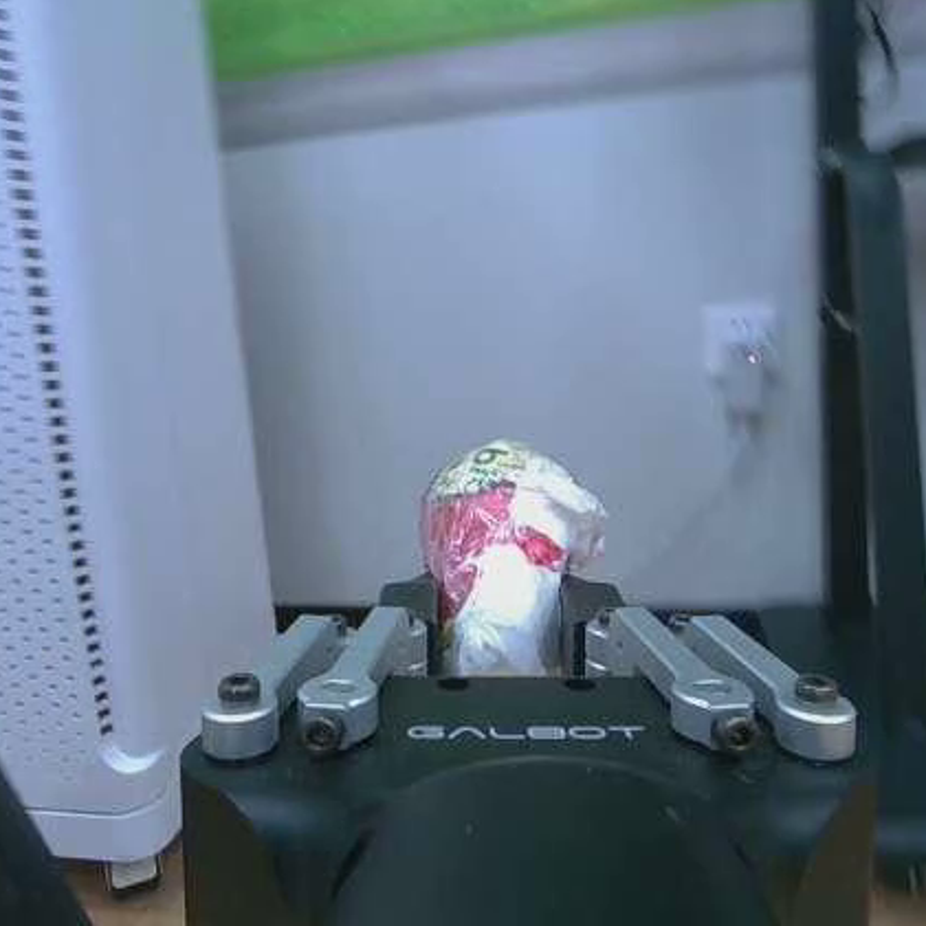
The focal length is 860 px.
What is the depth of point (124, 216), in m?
0.65
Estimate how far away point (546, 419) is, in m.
1.08
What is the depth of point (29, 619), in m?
0.67
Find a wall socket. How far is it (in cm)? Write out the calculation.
Pixel: (731, 322)
Edge pixels: (704, 339), (775, 339)
Size in pixels = 775 - 704 = 71 px
Actual size ≈ 7.9 cm
Depth = focal length × actual size / size in pixels = 860 × 7.9 / 71 = 95.7 cm
